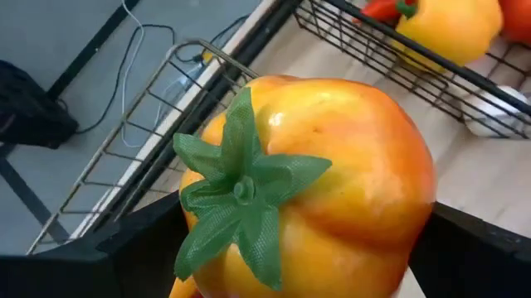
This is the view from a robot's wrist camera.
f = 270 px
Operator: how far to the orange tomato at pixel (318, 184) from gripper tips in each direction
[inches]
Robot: 0.1 right; 1.0 up; 1.5 back
